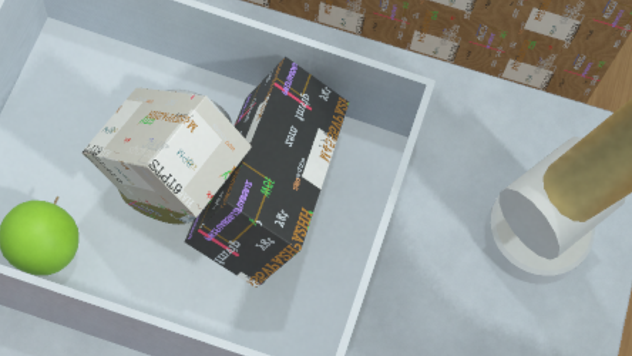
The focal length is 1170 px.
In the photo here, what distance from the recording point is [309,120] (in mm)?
1072

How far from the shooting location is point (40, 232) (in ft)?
3.41

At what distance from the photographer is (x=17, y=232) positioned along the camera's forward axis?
3.413ft

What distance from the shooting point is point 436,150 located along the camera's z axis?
3.858ft

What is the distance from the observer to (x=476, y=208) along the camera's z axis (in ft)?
3.79

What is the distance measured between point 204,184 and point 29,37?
12.38 inches

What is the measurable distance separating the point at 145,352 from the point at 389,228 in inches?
10.32

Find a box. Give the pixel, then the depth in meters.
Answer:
(168, 150), 0.937 meters

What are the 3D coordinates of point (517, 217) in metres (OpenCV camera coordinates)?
(0.183, 0.035, 1.051)

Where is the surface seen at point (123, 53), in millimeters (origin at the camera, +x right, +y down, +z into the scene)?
(-195, -126, 1191)

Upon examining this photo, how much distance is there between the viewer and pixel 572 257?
1.10m

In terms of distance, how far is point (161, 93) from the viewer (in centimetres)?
100.3

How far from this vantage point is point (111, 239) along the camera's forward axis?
1114 mm
